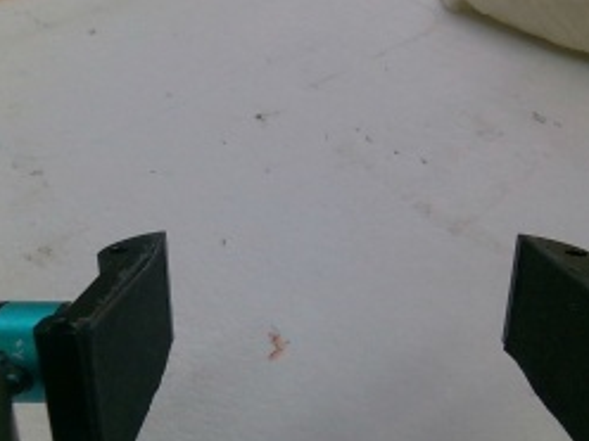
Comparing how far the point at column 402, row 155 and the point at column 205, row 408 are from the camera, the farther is the point at column 402, row 155.
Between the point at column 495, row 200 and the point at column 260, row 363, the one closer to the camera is the point at column 260, row 363.
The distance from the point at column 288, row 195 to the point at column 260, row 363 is 3 inches.
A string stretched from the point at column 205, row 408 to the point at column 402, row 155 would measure 6 inches.
